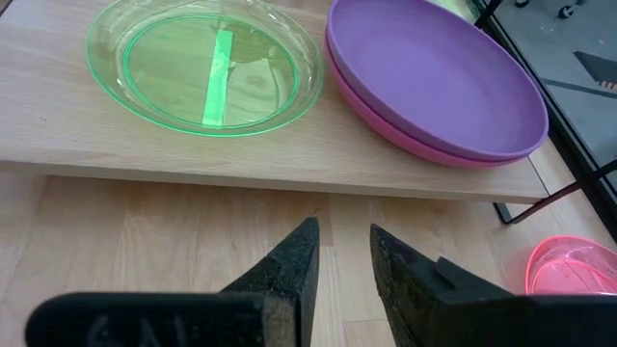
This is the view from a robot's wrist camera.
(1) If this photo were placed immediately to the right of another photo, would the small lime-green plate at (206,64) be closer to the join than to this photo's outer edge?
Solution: yes
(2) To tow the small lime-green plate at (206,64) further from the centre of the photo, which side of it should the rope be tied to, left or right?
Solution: left
